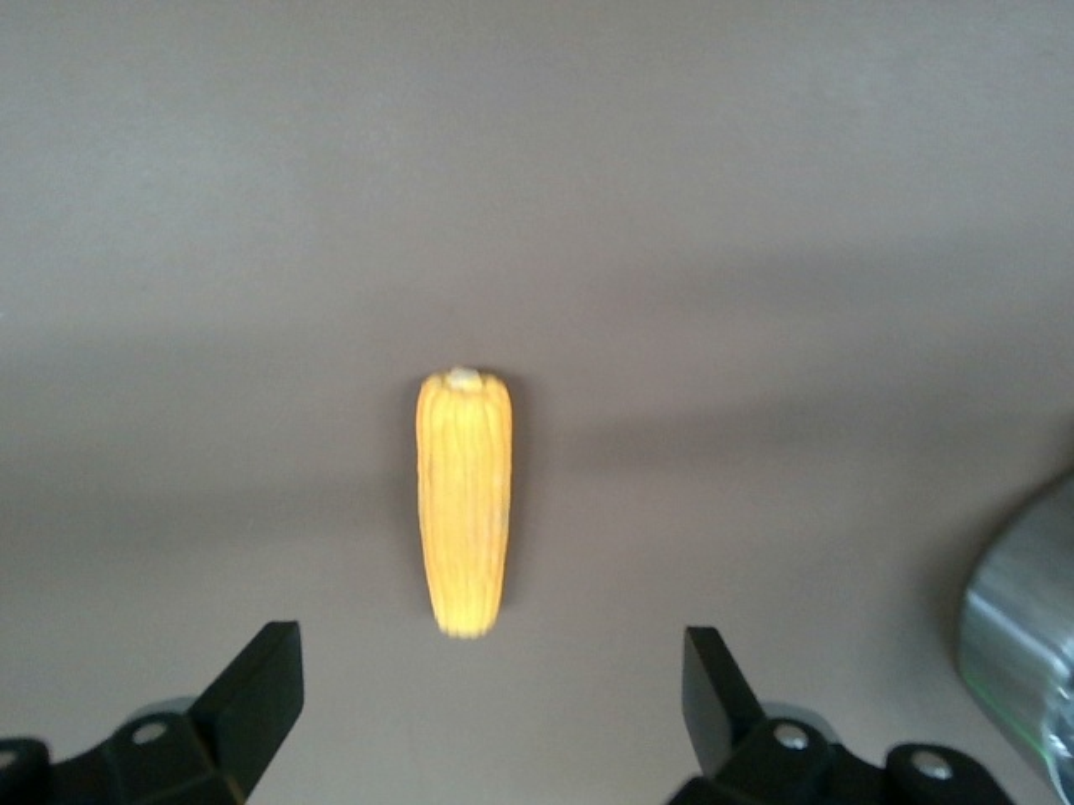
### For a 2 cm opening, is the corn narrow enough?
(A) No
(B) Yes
(A) No

